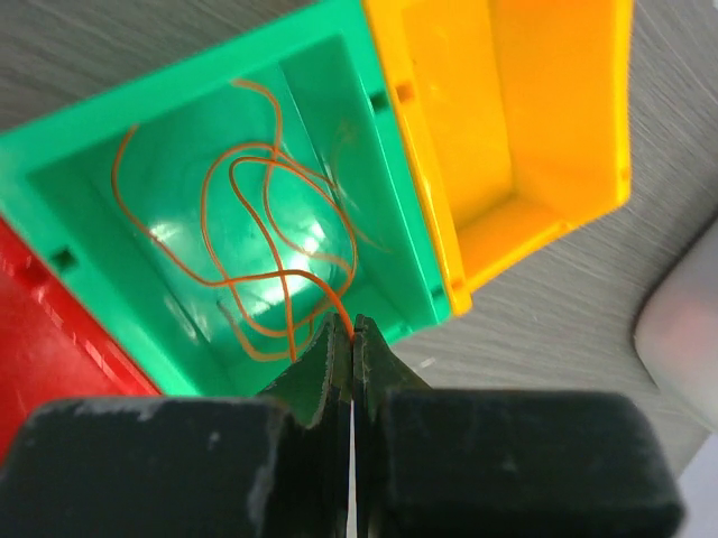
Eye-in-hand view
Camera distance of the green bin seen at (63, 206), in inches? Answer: 5.3 in.
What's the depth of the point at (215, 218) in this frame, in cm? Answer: 21.7 cm.
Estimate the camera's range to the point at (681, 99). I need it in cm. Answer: 34.5 cm.
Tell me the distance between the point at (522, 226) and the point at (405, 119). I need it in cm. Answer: 14.9 cm.
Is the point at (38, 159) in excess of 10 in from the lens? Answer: No.
